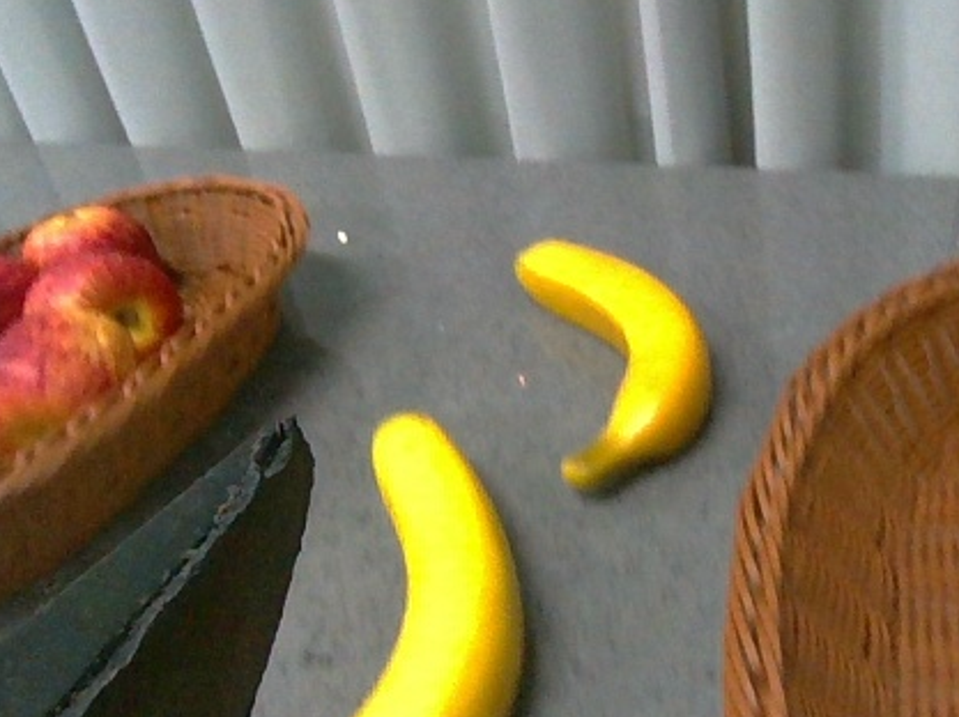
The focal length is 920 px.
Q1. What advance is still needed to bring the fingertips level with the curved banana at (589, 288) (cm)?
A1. Around 31.2 cm

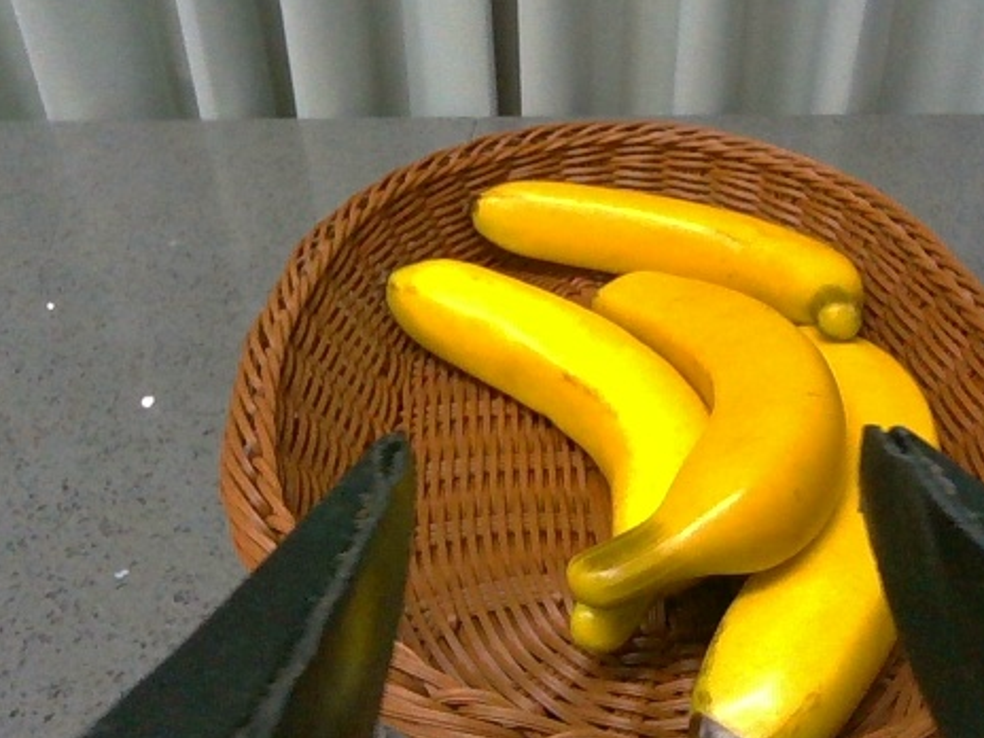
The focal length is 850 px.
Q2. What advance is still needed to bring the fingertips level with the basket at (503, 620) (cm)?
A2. Around 8.7 cm

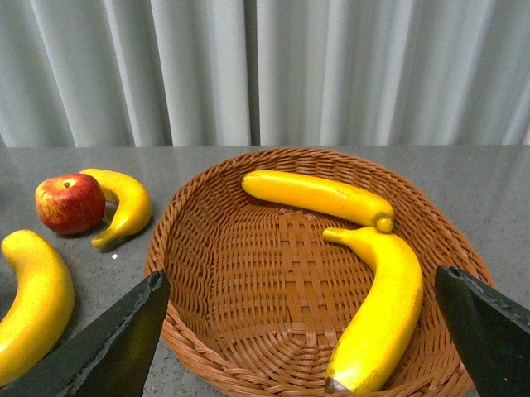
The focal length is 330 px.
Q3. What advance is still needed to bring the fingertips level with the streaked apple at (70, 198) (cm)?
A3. Around 23.4 cm

